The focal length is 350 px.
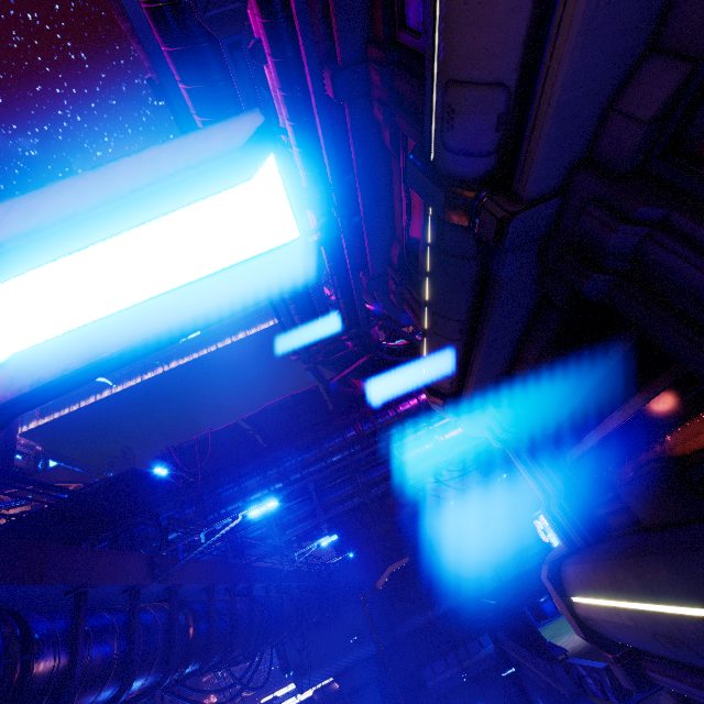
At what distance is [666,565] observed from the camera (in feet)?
11.2

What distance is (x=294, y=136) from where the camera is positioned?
6879 mm

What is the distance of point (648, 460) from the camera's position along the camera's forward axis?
15.2 ft

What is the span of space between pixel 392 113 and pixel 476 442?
56.3 feet

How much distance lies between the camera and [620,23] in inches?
96.7

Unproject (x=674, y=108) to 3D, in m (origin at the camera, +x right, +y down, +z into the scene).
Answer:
(2.49, -1.88, 2.72)

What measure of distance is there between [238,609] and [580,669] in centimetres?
1266

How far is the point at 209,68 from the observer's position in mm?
5551

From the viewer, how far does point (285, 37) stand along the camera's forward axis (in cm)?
558

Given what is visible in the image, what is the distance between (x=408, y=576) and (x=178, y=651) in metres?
22.1

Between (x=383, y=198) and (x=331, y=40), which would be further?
(x=383, y=198)

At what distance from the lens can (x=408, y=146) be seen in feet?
23.2

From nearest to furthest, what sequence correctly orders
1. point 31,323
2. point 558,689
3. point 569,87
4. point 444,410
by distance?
point 31,323 → point 569,87 → point 444,410 → point 558,689

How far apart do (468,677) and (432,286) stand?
1128 inches

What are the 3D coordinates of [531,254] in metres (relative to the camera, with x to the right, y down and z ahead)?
(2.12, -1.15, 4.14)

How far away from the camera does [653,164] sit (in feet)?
9.88

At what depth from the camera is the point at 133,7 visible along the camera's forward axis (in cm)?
444

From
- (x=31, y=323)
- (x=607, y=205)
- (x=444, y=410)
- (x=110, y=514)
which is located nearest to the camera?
(x=31, y=323)

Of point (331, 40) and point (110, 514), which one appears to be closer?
point (331, 40)

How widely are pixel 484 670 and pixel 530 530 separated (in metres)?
9.40

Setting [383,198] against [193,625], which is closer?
[383,198]

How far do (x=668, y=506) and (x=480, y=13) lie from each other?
5.37m

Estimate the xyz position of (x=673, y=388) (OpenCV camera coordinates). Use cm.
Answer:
(352, 40, 385)
